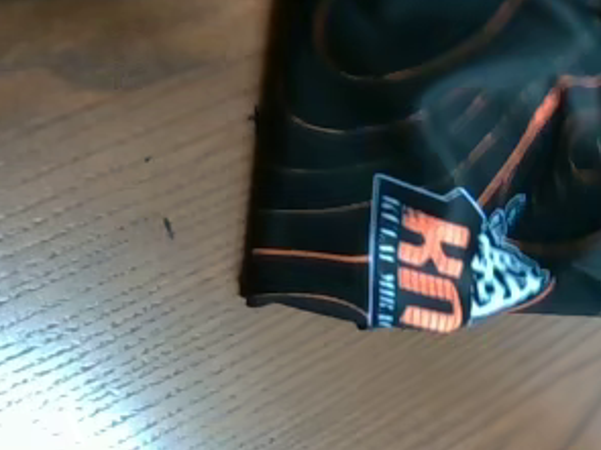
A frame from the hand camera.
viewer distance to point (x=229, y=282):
18.4 cm.
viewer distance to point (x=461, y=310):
21.7 cm.
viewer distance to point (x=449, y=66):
19.8 cm.
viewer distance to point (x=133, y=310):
16.8 cm.
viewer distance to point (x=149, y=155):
16.3 cm.
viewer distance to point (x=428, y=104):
19.4 cm.
